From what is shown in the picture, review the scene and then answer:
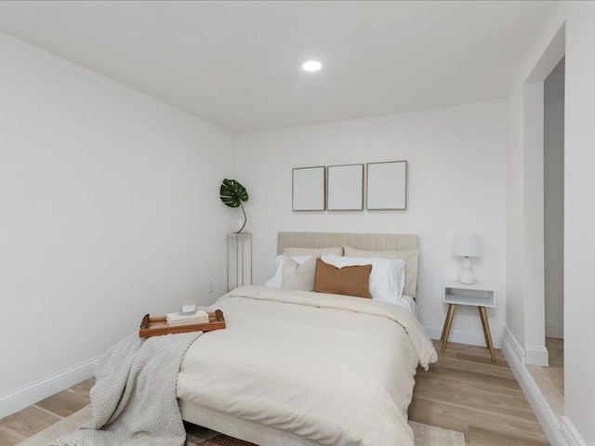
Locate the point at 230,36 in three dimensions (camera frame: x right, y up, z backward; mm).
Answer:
(-442, 1222, -2113)

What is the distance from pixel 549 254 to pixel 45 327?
4.45 metres

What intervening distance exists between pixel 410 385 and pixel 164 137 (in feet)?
10.1

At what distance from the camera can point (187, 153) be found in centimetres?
360

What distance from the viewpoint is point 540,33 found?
205 cm

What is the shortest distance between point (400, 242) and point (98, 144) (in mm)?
2999

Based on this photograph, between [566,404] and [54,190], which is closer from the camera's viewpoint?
[566,404]

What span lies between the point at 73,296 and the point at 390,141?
3330 millimetres

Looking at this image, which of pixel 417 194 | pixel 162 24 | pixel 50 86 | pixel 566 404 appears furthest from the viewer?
pixel 417 194

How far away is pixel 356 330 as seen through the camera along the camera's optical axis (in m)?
2.01

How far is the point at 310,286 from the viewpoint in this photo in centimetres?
302

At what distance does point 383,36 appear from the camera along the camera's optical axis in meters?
2.10

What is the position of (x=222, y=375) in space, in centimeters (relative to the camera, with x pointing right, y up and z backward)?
(-39, -80, -169)

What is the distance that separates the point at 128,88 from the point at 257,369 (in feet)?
8.83

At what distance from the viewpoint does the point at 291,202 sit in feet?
13.4

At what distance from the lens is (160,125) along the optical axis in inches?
128

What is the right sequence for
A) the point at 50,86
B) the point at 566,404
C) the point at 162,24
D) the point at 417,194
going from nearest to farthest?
the point at 566,404
the point at 162,24
the point at 50,86
the point at 417,194

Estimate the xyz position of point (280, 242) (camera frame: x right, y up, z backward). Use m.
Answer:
(-0.22, -0.24, -4.07)

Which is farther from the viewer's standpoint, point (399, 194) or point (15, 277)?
point (399, 194)

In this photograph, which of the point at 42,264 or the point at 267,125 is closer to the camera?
the point at 42,264

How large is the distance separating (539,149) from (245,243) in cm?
329

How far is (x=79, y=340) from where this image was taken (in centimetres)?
255

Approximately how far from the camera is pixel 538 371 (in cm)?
233
